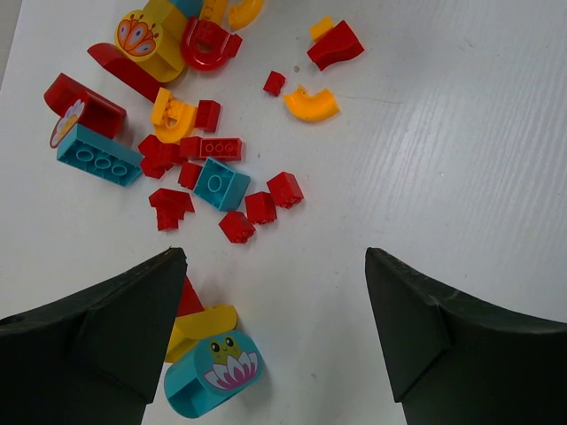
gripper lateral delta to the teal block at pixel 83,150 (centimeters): 16.5 left
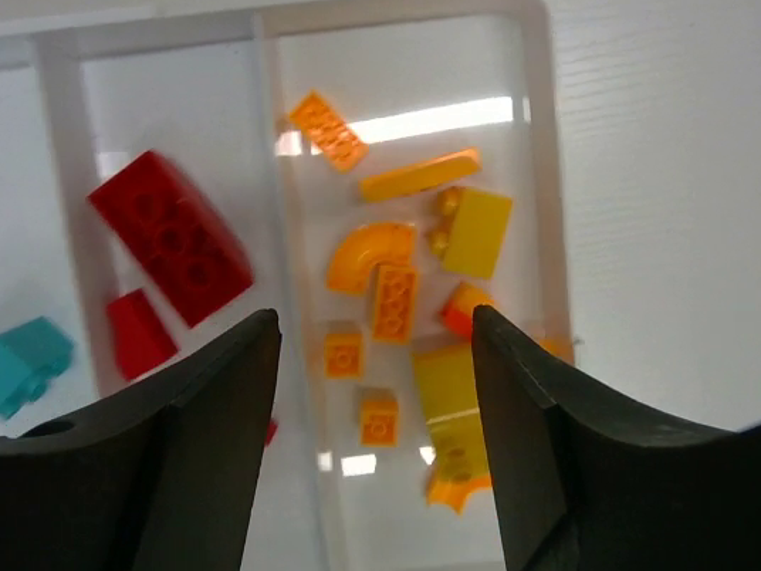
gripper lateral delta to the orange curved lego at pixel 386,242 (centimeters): 0.2 right
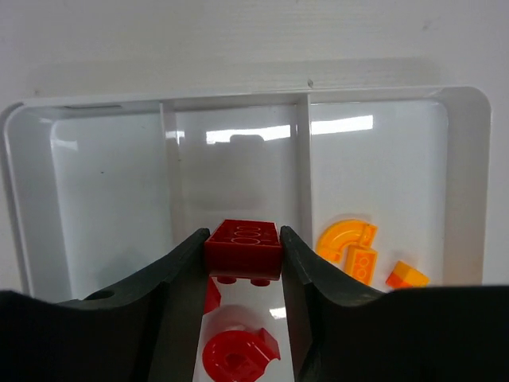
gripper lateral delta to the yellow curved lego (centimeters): 6.5 right
